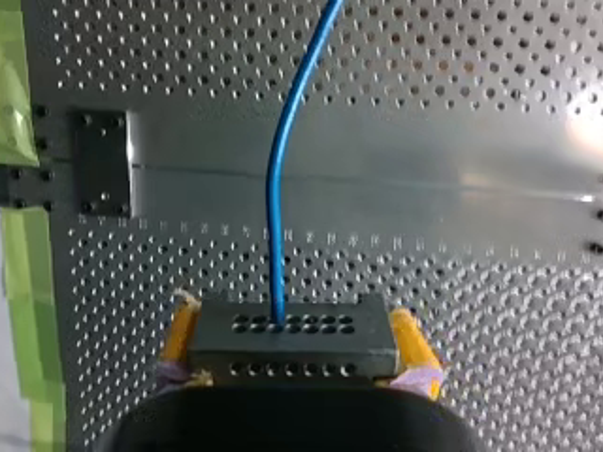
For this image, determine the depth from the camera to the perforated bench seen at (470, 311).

0.527 m.

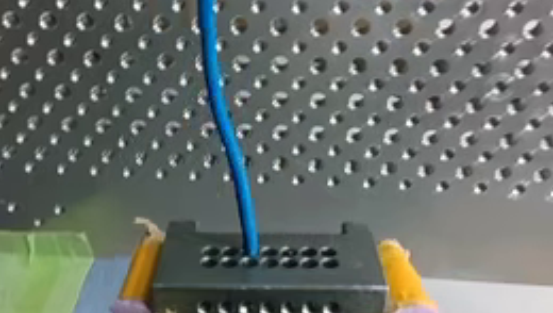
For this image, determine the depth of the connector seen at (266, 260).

0.115 m.

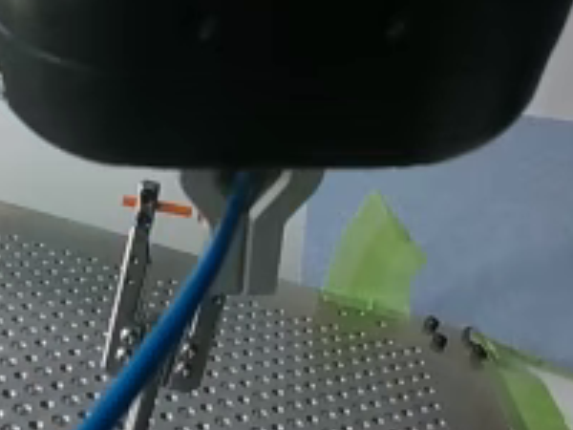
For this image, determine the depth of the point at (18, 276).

0.558 m.

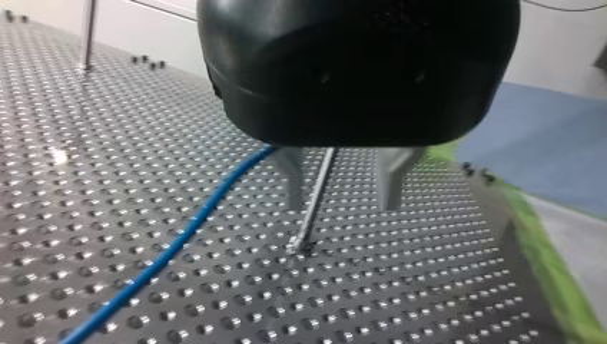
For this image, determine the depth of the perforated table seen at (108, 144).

0.378 m.

